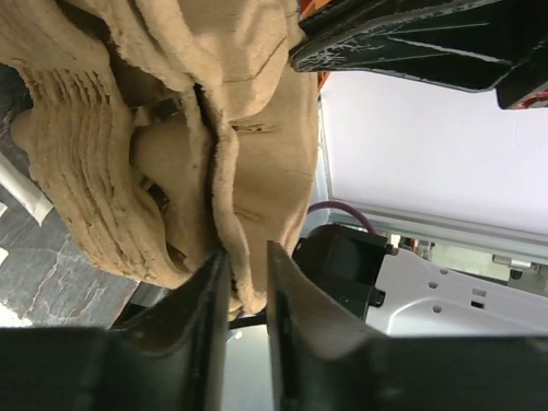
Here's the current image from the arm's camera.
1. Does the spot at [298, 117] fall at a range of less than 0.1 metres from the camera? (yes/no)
No.
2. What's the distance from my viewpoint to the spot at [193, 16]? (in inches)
About 4.5 inches.
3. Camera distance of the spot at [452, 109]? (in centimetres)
About 53.5 centimetres.
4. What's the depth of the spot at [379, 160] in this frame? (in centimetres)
About 64.3 centimetres.
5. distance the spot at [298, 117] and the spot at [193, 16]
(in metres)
About 0.089 metres.
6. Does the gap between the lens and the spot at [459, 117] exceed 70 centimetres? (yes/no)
No.
